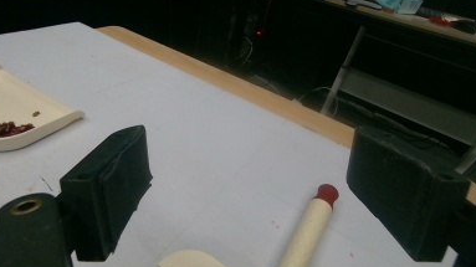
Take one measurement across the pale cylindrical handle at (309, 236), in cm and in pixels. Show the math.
True size ≈ 1.9 cm
Endpoints: (296, 230), (317, 241)
Apparent size = √((317 - 296)² + (241 - 230)²) = 24 px
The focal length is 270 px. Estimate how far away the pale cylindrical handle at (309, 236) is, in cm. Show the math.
Depth = focal length · true size / apparent size = 270 · 1.9 / 24 = 21.4 cm
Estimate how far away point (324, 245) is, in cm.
24.9
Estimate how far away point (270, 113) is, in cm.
42.0
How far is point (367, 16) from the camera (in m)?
0.917
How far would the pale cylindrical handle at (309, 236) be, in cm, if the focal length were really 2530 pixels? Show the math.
Depth = focal length · true size / apparent size = 2530 · 1.9 / 24 = 200.3 cm
